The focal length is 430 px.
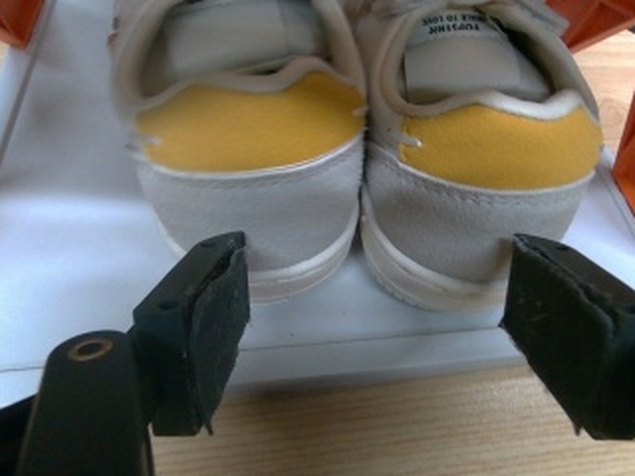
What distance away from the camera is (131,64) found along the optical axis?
0.10m

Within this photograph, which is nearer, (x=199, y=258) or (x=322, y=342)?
(x=199, y=258)

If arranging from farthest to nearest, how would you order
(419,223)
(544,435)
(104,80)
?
(104,80) → (544,435) → (419,223)

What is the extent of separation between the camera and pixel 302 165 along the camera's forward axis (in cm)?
9.2

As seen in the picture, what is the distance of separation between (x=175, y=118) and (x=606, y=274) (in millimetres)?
85

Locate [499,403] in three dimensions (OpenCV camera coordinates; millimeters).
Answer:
(56, 51, 130)

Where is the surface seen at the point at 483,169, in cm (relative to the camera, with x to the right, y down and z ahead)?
(3.5, -1.4, 8.9)

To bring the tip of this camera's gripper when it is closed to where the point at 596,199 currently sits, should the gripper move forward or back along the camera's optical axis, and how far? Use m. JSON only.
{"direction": "forward", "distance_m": 0.049}

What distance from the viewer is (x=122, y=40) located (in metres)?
0.10

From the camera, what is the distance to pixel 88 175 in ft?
0.49

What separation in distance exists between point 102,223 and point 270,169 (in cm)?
7.9

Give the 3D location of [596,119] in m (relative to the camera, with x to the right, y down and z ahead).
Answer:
(0.061, -0.026, 0.091)

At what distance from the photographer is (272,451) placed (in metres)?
0.12

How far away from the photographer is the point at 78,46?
0.18m

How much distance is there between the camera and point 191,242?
95mm

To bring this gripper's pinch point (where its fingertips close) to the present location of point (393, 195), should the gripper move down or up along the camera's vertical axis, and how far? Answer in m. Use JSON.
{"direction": "up", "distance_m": 0.018}

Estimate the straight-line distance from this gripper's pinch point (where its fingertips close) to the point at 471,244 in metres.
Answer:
0.03

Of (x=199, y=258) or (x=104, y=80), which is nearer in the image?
(x=199, y=258)

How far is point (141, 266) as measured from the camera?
0.446ft

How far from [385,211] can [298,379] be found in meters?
0.05

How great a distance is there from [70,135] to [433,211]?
0.439 ft

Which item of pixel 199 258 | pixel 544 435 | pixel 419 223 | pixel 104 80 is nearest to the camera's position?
pixel 199 258

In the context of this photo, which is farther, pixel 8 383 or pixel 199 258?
pixel 8 383

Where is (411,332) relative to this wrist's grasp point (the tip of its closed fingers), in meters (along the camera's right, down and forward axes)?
(0.014, 0.021, 0.018)

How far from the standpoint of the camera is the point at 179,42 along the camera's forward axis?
0.346ft

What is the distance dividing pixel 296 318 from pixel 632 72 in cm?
23.3

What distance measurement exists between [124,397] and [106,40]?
18.3 cm
